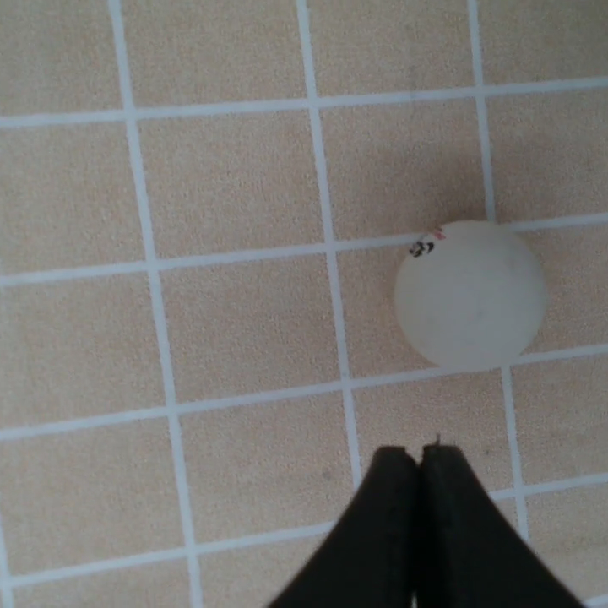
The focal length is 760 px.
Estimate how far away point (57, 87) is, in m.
0.19
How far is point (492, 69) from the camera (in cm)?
21.6
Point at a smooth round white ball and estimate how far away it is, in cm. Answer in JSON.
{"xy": [469, 279], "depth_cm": 18.2}
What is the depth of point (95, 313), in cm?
19.9
